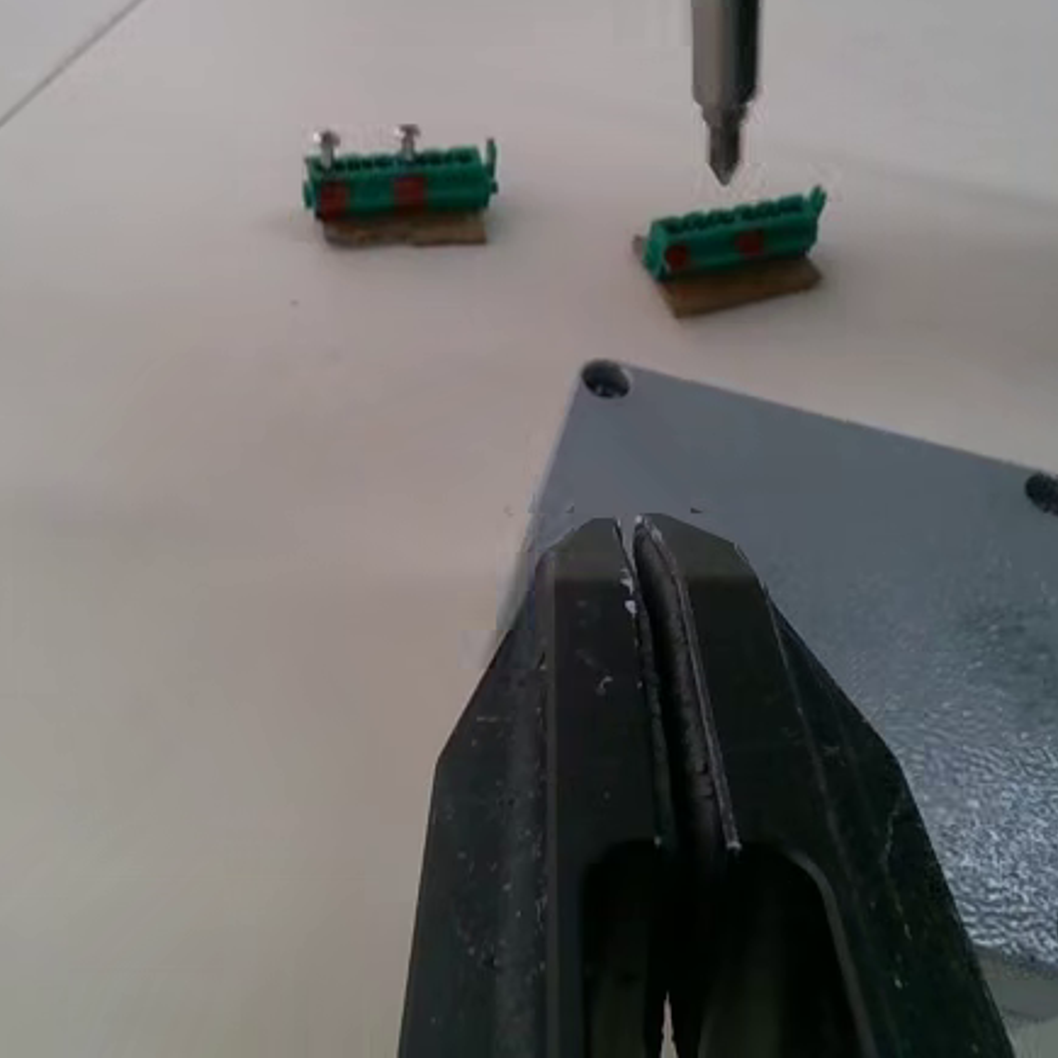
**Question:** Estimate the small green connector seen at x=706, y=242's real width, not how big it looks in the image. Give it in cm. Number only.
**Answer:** 1.3

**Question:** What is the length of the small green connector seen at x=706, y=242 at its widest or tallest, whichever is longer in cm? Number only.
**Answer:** 4.1

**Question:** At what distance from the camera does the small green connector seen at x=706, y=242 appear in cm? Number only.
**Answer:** 20.8

